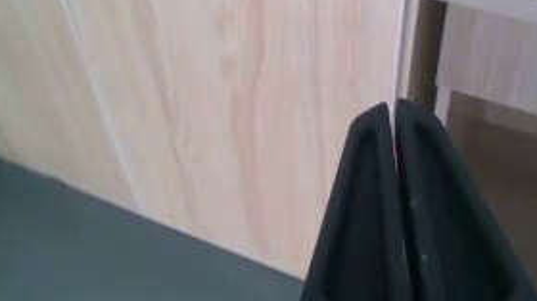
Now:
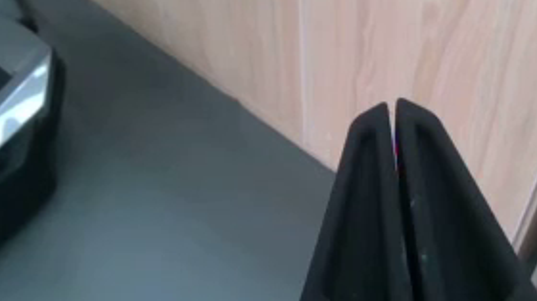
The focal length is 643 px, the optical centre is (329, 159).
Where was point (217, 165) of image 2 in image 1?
[51, 259]
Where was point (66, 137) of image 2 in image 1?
out of view
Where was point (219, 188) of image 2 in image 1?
[59, 286]
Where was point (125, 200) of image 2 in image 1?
out of view
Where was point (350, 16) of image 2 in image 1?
[147, 80]
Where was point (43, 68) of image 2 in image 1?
out of view
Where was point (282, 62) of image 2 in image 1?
[92, 136]
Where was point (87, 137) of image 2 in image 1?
out of view
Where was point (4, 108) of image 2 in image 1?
out of view
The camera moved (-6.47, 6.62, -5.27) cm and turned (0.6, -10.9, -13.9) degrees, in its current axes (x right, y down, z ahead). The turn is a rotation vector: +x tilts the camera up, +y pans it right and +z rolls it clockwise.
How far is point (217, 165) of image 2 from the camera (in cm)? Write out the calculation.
In image 1: (51, 259)
Lens distortion: small
With the camera's turn undone = (51, 259) rotated by (-0.6, 10.9, 13.9) degrees = (170, 208)
Parallax in x = 170 − 217 = -47 px
Pixels from centre = 170 − 329 = -159 px
Depth = (focal length × move right − pixels from centre × move ahead) / parallax = (643 × (-6.47) − (-159) × (-5.27)) / (-47) = (-4160.21 − 837.93) / (-47) = -4998.14 / (-47) = 106.3 cm
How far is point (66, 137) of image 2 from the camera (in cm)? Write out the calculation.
In image 1: out of view, so can't triangulate
Depth by eye ≈ 110.8 cm
